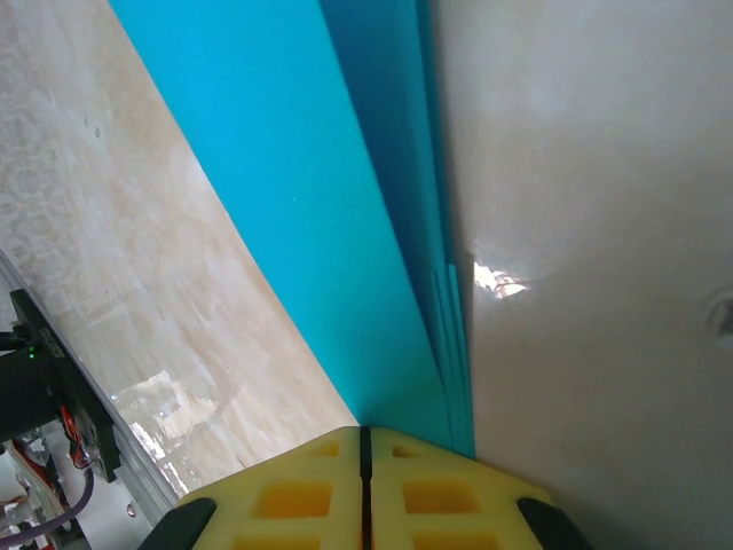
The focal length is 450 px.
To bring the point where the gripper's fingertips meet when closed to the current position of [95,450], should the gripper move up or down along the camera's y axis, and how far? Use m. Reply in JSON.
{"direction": "down", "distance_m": 0.088}

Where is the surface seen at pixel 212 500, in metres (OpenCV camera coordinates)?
(-0.022, 0.031, 0.063)

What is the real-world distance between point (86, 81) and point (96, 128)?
15mm

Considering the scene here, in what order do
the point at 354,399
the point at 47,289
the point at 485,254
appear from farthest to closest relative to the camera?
the point at 47,289 → the point at 354,399 → the point at 485,254

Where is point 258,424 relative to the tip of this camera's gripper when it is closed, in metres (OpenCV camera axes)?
(-0.033, 0.008, 0.041)

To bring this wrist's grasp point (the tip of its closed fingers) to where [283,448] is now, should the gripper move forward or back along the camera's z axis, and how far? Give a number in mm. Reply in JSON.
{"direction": "forward", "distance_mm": 34}

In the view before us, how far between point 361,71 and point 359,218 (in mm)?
20

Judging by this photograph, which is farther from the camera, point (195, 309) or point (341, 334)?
point (195, 309)

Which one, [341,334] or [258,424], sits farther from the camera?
[258,424]

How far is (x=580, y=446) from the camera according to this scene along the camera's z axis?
6.2 cm

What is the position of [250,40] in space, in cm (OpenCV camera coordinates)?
(-1.7, -3.5, 6.5)

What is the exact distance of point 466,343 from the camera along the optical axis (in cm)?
7.0

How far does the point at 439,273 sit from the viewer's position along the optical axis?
6.7 centimetres

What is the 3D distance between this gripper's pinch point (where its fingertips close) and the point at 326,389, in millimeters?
17

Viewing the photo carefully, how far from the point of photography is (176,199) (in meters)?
0.127

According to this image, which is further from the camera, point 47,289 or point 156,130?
point 47,289

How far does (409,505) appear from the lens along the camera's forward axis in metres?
0.070

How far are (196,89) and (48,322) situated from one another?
14.63 inches

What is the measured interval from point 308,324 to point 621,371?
0.052 m

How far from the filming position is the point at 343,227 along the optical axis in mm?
71

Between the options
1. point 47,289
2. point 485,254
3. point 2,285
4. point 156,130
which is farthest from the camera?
point 2,285

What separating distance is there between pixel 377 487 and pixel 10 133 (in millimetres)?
295

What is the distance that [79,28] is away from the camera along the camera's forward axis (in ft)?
0.454

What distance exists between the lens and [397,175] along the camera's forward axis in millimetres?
63

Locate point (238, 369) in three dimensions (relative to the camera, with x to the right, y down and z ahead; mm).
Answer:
(-37, 26, 132)

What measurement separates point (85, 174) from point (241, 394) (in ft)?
0.376

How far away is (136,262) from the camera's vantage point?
0.546 feet
